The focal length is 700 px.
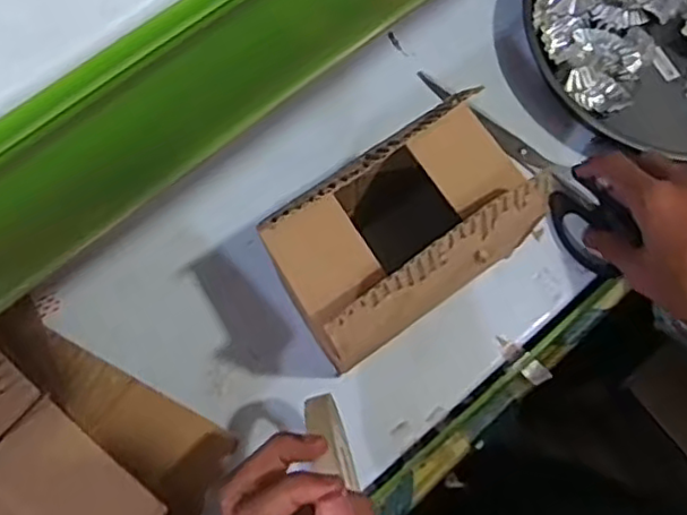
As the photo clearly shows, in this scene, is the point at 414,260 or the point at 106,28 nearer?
the point at 106,28

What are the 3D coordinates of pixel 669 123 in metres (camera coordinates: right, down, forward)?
(0.237, -0.098, 0.490)

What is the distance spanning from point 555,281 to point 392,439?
0.479 ft

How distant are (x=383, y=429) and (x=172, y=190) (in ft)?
0.70

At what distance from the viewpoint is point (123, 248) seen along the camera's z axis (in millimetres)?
491

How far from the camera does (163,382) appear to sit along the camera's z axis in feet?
1.52

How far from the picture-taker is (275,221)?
36.3cm

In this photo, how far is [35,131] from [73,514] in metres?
0.26

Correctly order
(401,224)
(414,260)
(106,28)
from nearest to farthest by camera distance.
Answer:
(106,28) → (414,260) → (401,224)

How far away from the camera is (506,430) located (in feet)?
2.11

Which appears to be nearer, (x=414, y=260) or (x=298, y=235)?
(x=414, y=260)

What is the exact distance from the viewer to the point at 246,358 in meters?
0.46

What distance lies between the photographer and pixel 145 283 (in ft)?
1.57

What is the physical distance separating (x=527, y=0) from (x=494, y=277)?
0.20m

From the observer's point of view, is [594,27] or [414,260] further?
[594,27]

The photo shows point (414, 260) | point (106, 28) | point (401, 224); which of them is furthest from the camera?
point (401, 224)

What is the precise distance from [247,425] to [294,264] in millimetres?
143

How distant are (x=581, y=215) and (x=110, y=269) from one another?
32.3cm

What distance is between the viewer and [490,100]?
50.4 centimetres

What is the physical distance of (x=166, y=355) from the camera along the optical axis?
468 millimetres

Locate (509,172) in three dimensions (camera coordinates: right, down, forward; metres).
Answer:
(0.088, -0.046, 0.363)

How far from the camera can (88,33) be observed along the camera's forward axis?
0.390 feet

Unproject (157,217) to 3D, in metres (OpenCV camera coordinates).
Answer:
(-0.130, -0.030, 0.495)
